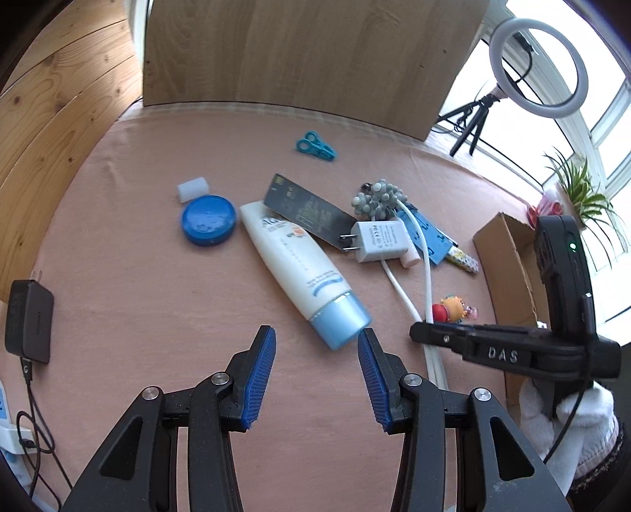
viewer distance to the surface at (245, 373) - 8.1cm
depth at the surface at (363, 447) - 15.2cm
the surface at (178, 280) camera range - 17.2cm
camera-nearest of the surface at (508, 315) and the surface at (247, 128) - the surface at (508, 315)
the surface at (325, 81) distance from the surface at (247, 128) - 16.2cm
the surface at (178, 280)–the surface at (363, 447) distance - 19.9cm
